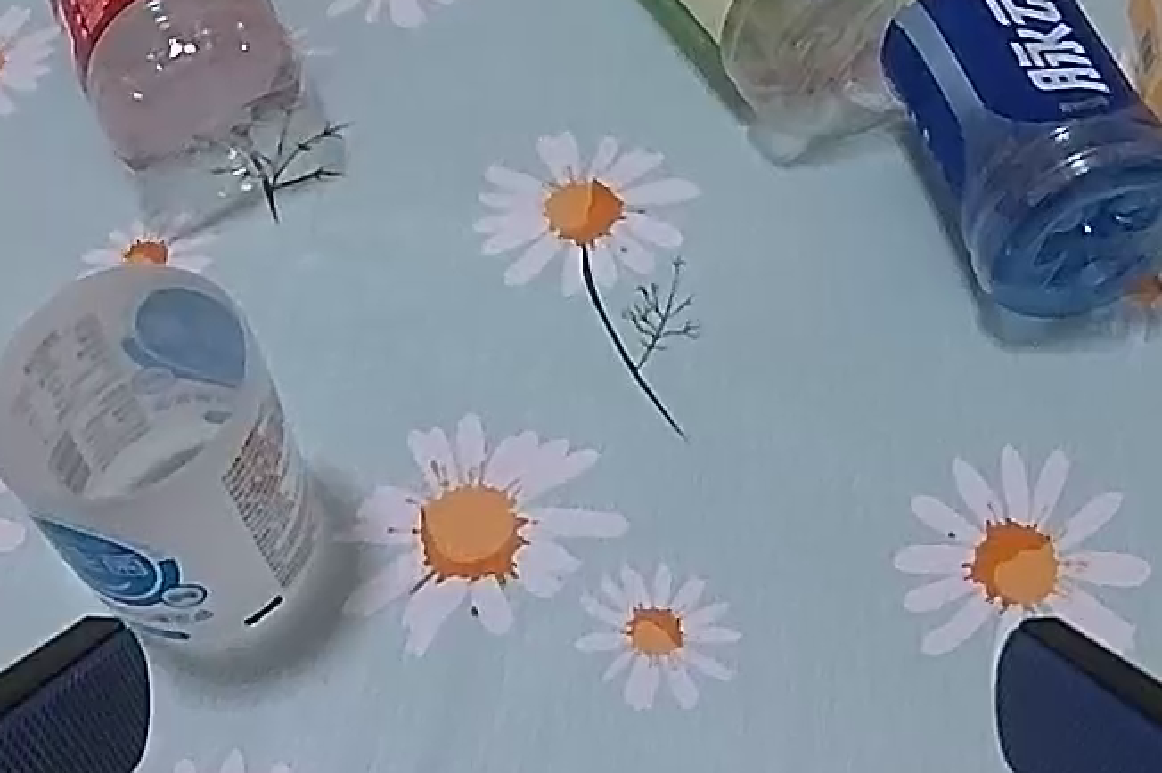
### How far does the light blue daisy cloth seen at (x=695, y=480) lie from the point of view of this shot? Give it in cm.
Maybe 32.2 cm.

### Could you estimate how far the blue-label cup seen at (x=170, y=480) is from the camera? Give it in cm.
The depth is 24.6 cm.

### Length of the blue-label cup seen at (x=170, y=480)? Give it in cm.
That's around 8.7 cm.

